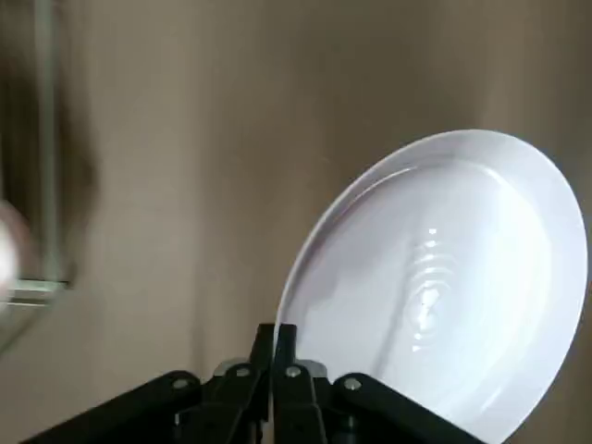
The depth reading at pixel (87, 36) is 0.34 m.
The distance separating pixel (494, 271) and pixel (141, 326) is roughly 0.39 m.
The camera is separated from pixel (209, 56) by 0.36 m.
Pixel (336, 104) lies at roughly 0.40 m from the camera.
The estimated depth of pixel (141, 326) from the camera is 0.43 m.
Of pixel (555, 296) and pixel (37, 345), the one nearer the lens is pixel (555, 296).
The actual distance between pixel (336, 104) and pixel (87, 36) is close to 0.26 m.
